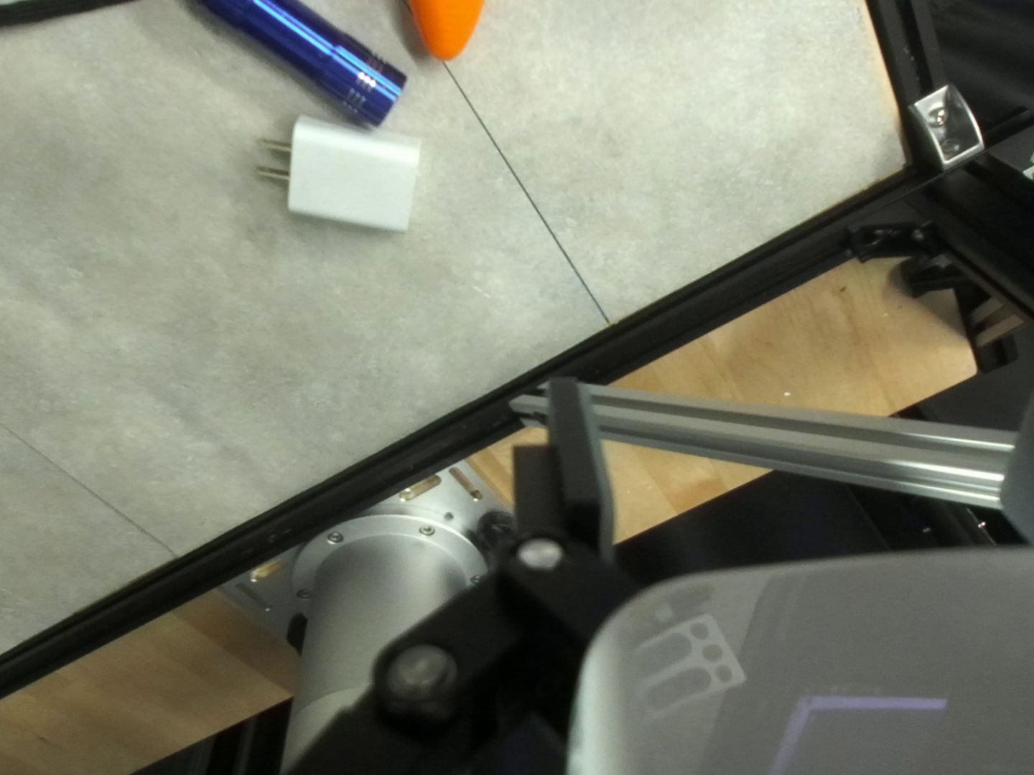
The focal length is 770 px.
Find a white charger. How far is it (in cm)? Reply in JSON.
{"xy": [349, 176], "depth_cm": 32.5}
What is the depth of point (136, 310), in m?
0.380
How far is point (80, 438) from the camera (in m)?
0.421
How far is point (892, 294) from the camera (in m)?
0.409
